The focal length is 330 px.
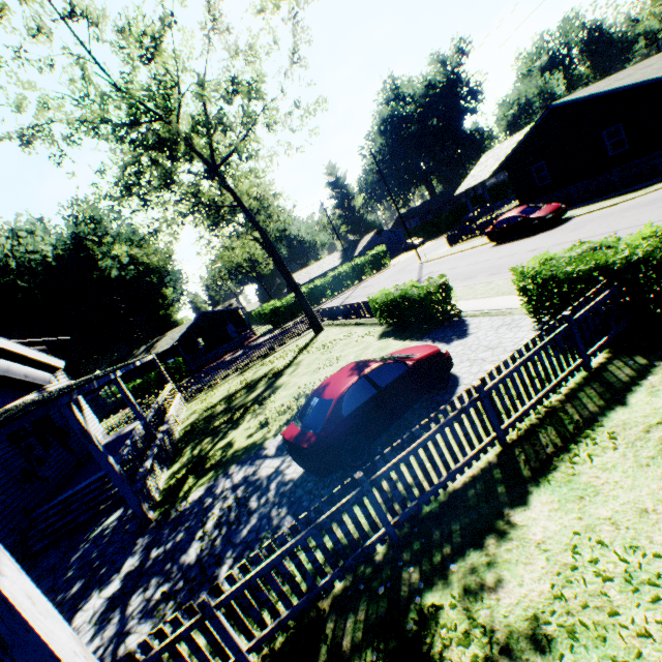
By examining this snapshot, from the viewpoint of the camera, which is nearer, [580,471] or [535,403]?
[580,471]

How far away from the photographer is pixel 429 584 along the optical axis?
4.27 m

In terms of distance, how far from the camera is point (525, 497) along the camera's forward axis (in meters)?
4.75

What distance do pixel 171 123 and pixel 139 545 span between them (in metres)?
18.5

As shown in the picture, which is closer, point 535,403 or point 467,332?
point 535,403

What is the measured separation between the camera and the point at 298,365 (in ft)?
61.9

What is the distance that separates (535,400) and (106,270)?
215 feet

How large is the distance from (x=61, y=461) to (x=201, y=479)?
10.5 m

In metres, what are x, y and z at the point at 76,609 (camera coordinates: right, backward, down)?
(-5.81, -7.54, 6.35)

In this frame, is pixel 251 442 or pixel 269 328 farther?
pixel 269 328

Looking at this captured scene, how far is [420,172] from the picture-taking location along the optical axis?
6812 cm

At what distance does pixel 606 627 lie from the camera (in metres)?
3.13

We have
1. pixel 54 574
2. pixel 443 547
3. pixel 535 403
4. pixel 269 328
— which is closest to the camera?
pixel 443 547

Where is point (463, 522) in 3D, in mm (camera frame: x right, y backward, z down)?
(1945, -4844, 2808)

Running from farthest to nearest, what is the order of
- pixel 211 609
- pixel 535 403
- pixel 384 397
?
pixel 384 397 → pixel 535 403 → pixel 211 609

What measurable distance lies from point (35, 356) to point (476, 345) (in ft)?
33.1

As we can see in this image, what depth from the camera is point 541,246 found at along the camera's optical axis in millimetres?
16969

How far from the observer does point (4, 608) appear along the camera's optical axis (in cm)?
186

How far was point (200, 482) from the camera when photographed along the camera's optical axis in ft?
35.0

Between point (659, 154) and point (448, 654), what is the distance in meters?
28.0

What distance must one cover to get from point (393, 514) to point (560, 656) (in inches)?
93.4

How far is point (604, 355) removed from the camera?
676 centimetres

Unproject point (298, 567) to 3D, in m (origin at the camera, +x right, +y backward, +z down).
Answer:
(-0.46, -4.63, 3.31)
